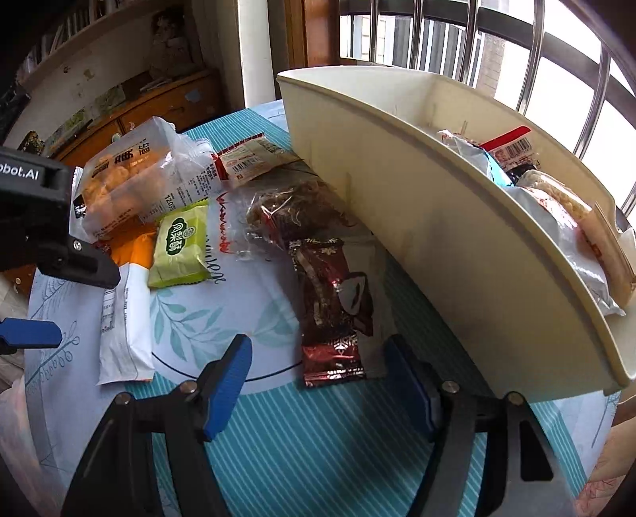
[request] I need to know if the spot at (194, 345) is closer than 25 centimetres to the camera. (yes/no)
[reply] Yes
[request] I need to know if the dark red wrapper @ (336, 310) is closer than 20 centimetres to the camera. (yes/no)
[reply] Yes
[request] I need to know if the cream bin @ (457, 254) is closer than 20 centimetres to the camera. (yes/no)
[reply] Yes
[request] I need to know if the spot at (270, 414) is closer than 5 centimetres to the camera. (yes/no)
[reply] No
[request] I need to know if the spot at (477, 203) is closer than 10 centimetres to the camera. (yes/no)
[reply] Yes
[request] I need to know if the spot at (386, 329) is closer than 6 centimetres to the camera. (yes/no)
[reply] No
